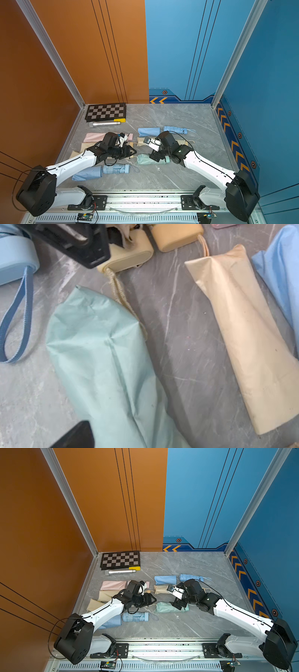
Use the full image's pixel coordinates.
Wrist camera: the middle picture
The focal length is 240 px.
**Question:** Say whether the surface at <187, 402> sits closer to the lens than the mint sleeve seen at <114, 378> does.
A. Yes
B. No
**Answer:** B. No

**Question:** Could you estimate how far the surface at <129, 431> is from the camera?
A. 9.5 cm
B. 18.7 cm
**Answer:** B. 18.7 cm

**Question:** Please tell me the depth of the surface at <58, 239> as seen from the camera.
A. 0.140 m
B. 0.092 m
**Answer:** A. 0.140 m

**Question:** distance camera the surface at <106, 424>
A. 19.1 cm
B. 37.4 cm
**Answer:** A. 19.1 cm

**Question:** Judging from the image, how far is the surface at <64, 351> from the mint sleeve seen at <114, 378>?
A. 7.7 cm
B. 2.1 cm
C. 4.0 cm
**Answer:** C. 4.0 cm

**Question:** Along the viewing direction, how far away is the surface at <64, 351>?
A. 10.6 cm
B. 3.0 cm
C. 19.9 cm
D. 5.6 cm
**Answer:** C. 19.9 cm

